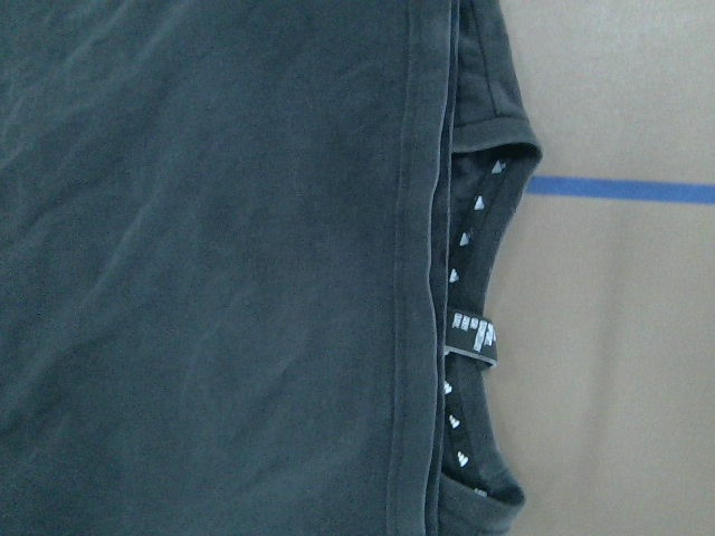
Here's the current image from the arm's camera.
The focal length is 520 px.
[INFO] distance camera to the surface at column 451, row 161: 0.267 m
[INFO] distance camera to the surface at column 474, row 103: 0.260 m
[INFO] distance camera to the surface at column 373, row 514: 0.273 m
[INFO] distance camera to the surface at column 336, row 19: 0.283 m
